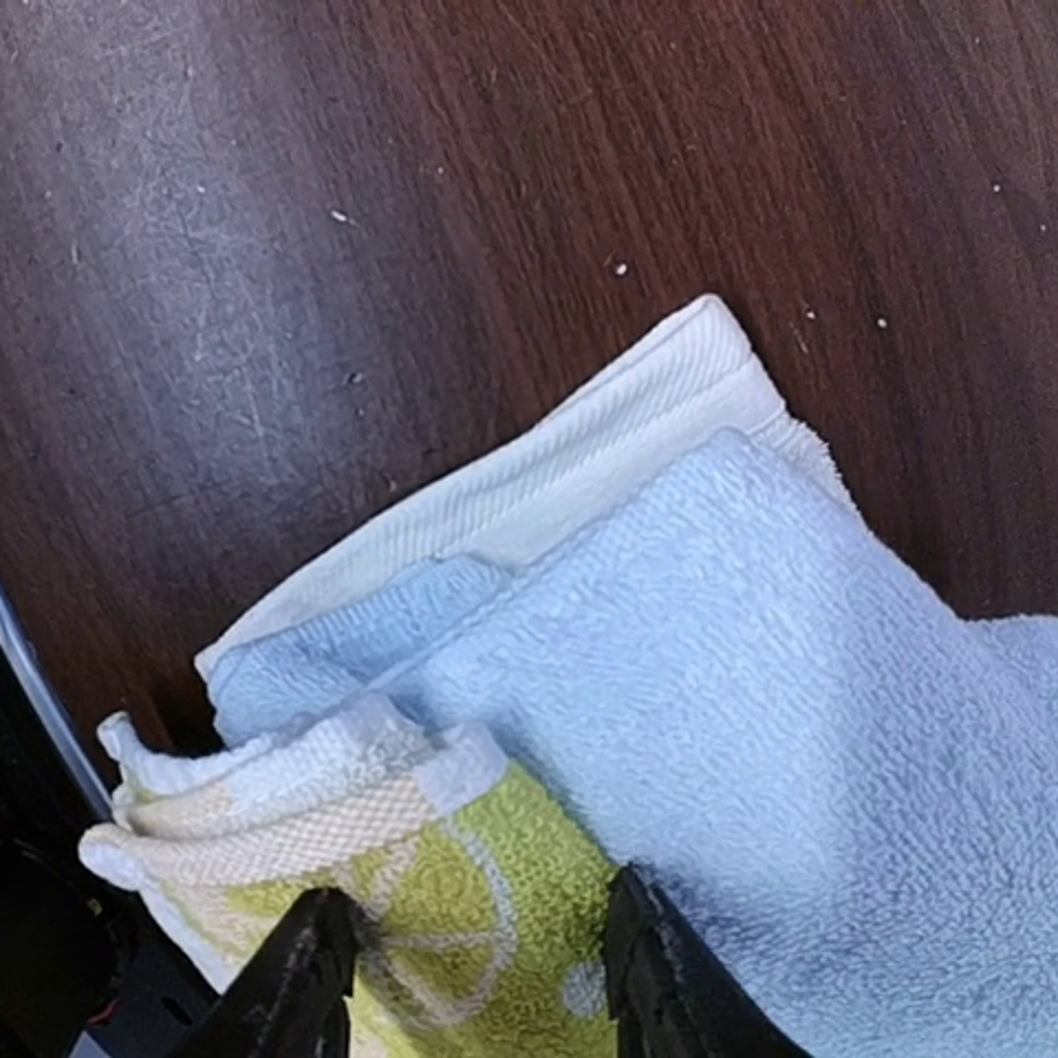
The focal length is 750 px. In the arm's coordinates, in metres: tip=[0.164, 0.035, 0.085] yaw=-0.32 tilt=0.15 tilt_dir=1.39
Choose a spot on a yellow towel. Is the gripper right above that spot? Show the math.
Yellow towel: at (474, 882)
Going straight down, the gripper lands at: (481, 925)
Gap right in the image ≈ -0.001 m
Gap up in the image ≈ 0.009 m
Image right, in the arm's axes = (cos(yaw), sin(yaw)) = (cos(-0.32), sin(-0.32)) = (0.949, -0.315)
Image up, in the arm's axes = (-sin(yaw), cos(yaw)) = (0.315, 0.949)
Move = gap right · image right + gap up · image up = -0.001 · (0.949, -0.315) + 0.009 · (0.315, 0.949) = (0.002, 0.009) m
Goal = tip + move = (0.164, 0.035) + (0.002, 0.009) = (0.166, 0.044) m
Length of the move = √(0.002² + 0.009²) = 0.009 m
Lined up (within 0.02 m)? 0.009 < 0.02, so yes
